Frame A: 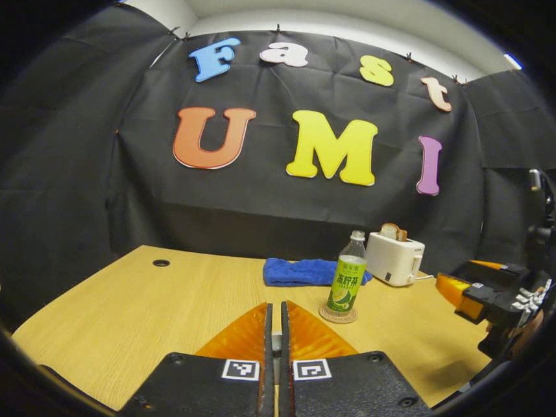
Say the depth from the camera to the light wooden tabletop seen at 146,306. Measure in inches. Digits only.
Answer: 11.9
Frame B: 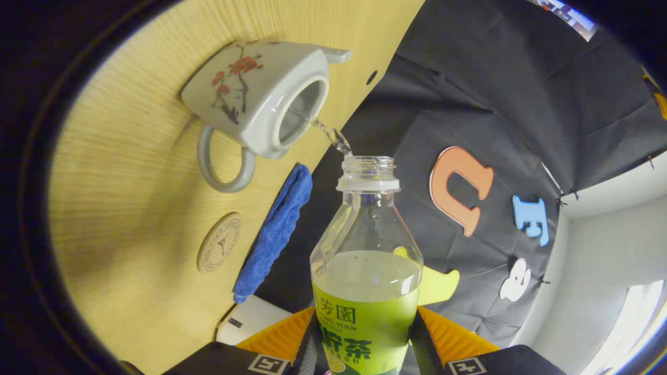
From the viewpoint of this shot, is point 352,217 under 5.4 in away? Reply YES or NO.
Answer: YES
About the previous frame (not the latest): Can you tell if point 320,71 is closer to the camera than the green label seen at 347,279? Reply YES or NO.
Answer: NO
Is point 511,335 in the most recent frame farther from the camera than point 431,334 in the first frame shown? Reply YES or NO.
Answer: YES
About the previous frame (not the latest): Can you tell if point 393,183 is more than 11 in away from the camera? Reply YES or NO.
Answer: YES
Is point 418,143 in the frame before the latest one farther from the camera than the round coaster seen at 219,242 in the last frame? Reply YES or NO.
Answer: YES
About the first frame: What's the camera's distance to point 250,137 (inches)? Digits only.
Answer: 28.4
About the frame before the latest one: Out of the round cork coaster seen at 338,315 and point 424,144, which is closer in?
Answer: round cork coaster seen at 338,315
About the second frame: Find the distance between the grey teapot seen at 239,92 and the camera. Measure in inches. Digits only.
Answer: 3.1
